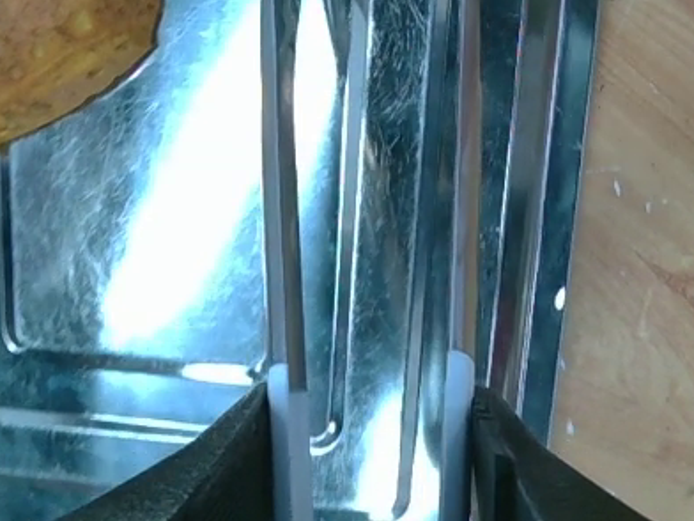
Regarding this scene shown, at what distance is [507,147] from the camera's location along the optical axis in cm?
21.8

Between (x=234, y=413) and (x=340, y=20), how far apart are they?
134 mm

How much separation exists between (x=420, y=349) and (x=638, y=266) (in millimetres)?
70

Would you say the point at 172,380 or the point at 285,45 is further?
the point at 172,380

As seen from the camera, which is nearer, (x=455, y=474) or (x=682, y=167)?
(x=455, y=474)

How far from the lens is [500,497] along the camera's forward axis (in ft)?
0.304

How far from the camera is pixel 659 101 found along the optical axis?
0.697 ft

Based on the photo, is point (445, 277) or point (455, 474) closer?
point (455, 474)

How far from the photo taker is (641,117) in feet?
0.701

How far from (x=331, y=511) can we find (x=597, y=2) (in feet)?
0.561

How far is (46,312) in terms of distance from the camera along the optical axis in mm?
248

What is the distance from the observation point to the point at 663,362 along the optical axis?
22.2 centimetres

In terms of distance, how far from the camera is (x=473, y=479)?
0.129m

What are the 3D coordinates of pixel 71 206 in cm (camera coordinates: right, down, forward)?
(-8.3, -1.6, 24.2)

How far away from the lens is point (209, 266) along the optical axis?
23.8 cm

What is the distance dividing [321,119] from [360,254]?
0.041 m

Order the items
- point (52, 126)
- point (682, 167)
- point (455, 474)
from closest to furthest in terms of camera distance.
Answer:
point (455, 474)
point (682, 167)
point (52, 126)

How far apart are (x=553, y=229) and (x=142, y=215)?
12.3 centimetres

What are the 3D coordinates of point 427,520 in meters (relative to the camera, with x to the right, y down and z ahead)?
(0.026, 0.084, 0.240)

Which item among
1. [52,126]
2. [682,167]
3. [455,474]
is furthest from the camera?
[52,126]

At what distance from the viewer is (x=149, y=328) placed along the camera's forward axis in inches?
9.60

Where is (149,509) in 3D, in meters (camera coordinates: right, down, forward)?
(-0.022, 0.028, 0.086)

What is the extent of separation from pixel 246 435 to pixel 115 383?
0.482ft
